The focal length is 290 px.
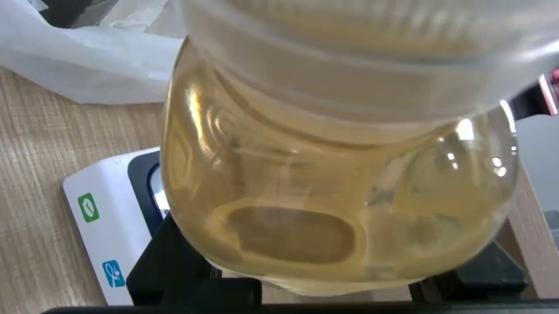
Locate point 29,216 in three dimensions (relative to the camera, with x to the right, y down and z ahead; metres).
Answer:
(-0.148, 0.035, 0.167)

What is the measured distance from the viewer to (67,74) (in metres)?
0.176

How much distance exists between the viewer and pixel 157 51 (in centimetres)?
20.1

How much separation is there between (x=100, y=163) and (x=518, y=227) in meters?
0.339

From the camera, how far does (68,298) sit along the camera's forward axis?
0.560 ft

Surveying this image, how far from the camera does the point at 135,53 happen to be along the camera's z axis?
18.3 centimetres

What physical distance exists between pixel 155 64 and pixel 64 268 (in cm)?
14.2

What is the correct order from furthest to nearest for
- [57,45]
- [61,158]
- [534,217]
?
[534,217] > [61,158] > [57,45]

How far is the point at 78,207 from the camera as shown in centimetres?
17.6

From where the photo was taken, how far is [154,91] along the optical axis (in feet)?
0.690

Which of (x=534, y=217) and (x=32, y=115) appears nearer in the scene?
(x=32, y=115)

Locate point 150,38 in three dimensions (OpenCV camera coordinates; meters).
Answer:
(-0.091, -0.084, 0.201)

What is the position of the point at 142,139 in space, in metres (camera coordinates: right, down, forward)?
(-0.117, -0.015, 0.244)

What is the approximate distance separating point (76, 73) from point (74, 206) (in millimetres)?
83

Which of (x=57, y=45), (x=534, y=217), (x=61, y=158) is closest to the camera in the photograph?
(x=57, y=45)

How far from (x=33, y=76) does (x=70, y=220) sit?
0.311 feet

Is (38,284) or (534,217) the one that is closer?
(38,284)

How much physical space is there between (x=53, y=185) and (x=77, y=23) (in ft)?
0.343

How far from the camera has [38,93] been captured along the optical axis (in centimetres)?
19.1

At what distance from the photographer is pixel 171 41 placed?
0.220m

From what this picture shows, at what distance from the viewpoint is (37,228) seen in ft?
0.553

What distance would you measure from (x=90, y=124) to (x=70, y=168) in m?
0.038

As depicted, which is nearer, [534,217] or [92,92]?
[92,92]
